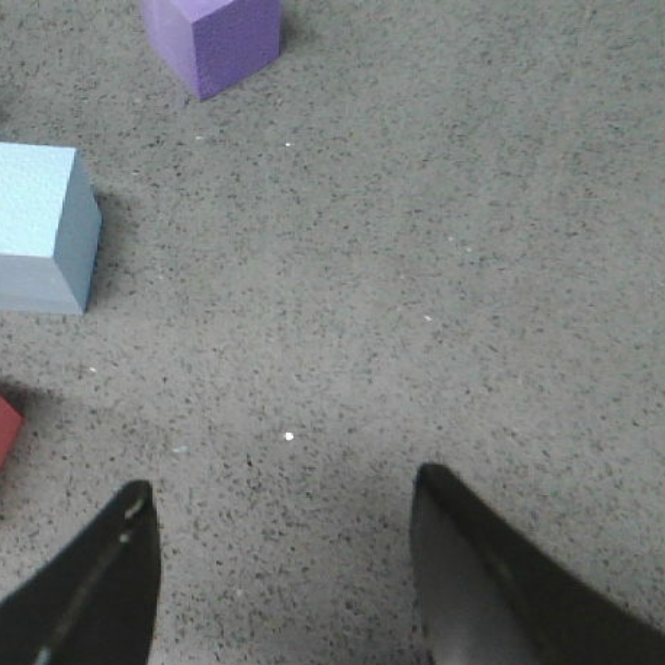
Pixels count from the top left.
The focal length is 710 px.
If only the left half of the picture were kept, would the blue block at pixel (13, 221) be cropped out?
Answer:
no
In a coordinate system for this image where y increases upward, would the blue block at pixel (13, 221) get a higher y value than the purple cube at pixel (214, 42)?
Answer:
no
If you read the image row by row starting at the top edge, which of the blue block at pixel (13, 221) or the purple cube at pixel (214, 42) comes up first?
Answer:
the purple cube
Gripper shoves the purple cube at pixel (214, 42) sideways, camera view: which way does it go, left or right?
Answer:
left
Which border of the image, right or left, is farther from the purple cube at pixel (214, 42)?
Answer:
right
